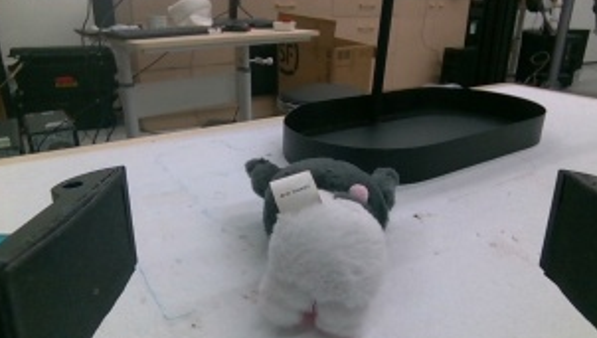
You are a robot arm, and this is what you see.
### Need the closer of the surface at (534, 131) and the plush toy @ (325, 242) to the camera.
The plush toy @ (325, 242), it seems.

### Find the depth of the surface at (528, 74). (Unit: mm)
The surface at (528, 74) sits about 3445 millimeters away.

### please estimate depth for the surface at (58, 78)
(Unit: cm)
I'd estimate 240.6 centimeters.

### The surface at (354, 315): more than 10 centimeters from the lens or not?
Yep

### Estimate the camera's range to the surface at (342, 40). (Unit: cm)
Estimated at 232.7 centimeters.

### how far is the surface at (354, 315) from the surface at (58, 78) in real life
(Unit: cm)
roughly 269.2 centimeters

